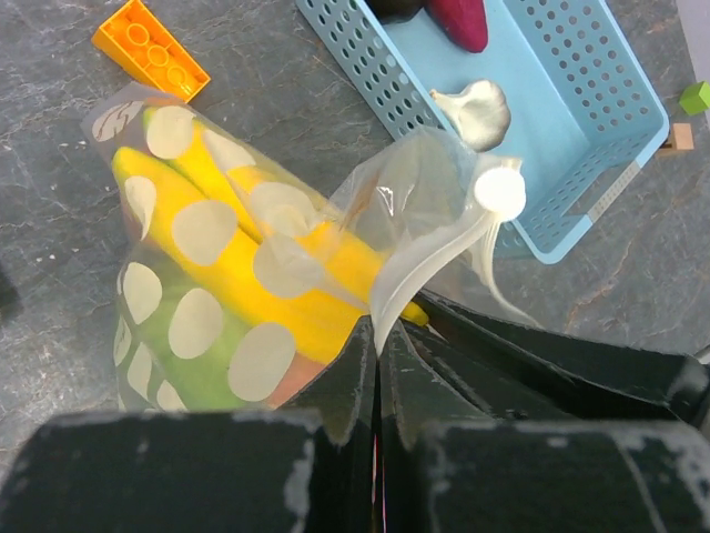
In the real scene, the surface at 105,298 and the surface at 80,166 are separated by 8.8 cm, point to point.
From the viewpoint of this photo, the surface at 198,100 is 35.4 cm away.
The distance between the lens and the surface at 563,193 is 43.5 cm.
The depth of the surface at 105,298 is 32.6 cm.
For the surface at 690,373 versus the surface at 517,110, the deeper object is the surface at 517,110.
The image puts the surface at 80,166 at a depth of 32.6 cm.
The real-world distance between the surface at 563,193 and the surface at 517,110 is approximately 9.3 cm.
